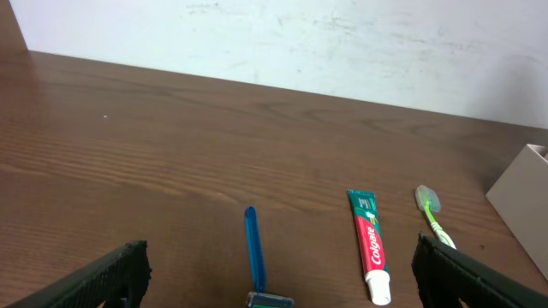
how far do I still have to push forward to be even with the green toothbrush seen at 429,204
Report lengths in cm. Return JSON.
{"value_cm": 21.3}
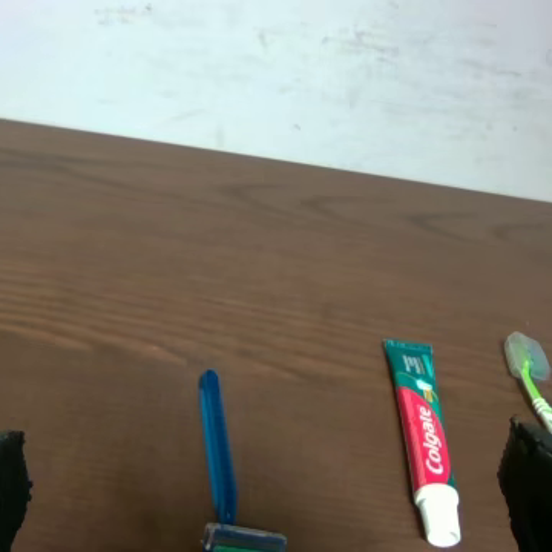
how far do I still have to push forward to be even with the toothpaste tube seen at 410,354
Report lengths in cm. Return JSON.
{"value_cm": 21.2}
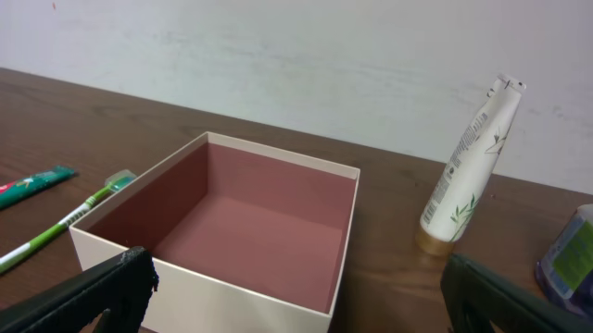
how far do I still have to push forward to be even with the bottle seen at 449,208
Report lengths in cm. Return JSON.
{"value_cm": 20.6}
